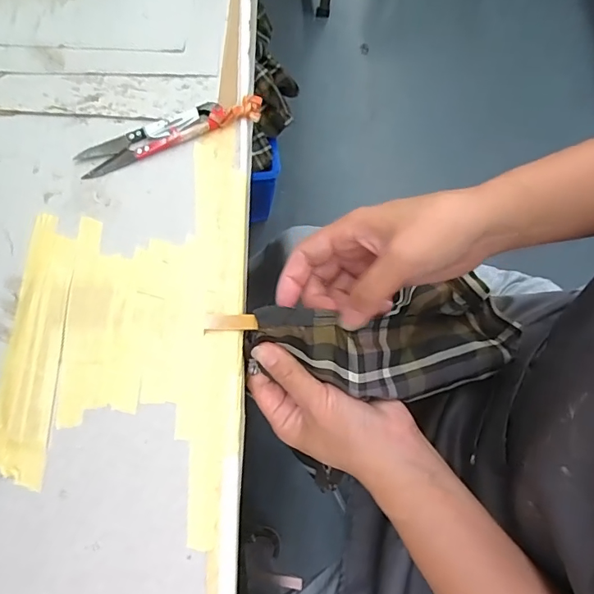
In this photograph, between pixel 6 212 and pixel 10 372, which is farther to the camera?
pixel 6 212

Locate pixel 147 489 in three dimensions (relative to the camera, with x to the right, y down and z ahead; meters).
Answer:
(-0.078, 0.101, 0.246)

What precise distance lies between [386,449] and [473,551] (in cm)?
7.2

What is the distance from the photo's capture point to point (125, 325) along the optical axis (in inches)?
11.15

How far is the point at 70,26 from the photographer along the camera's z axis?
0.366m

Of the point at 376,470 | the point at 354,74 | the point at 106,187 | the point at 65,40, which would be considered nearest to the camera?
the point at 376,470

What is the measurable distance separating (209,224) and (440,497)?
225mm

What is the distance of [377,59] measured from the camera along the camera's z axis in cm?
156.3

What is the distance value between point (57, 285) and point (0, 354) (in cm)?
5.1

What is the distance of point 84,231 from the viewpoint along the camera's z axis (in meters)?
0.305

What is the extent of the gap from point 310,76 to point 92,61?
1.176 metres

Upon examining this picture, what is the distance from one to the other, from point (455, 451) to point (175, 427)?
25.1 centimetres

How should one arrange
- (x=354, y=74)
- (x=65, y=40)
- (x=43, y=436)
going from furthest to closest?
(x=354, y=74) → (x=65, y=40) → (x=43, y=436)

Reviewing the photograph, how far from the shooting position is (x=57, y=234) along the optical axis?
302 mm

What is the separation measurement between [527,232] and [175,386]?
23.5 centimetres

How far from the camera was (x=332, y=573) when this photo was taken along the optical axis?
0.478m

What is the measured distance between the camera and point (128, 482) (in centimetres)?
24.5

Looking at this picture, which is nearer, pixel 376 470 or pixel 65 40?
pixel 376 470

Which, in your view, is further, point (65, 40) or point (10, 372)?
point (65, 40)

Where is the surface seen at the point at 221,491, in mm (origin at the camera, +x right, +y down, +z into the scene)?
(-41, 107, 258)

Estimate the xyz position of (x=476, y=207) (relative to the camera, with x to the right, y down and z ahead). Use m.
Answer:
(0.103, -0.051, 0.270)

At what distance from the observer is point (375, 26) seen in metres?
1.545

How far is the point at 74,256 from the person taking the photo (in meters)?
0.296
